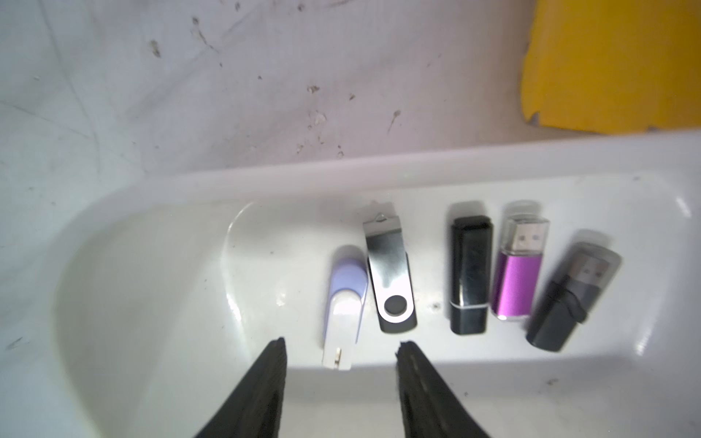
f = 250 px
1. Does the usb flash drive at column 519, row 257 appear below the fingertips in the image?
no
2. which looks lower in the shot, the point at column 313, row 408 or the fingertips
the point at column 313, row 408
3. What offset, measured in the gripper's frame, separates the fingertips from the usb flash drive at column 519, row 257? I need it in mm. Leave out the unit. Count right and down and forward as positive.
79, -21, 30
